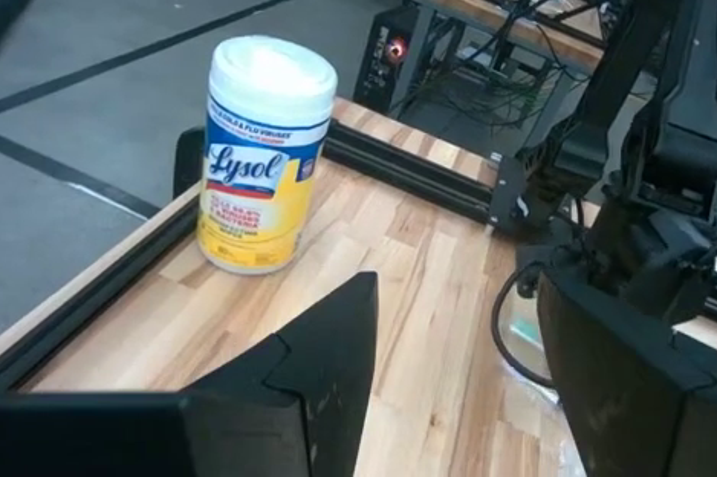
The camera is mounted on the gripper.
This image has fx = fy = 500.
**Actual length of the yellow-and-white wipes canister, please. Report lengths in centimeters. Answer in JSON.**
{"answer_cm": 22.8}

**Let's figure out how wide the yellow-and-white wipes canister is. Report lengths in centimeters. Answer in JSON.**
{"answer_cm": 9.5}

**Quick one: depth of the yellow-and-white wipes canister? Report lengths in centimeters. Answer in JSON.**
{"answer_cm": 41.6}

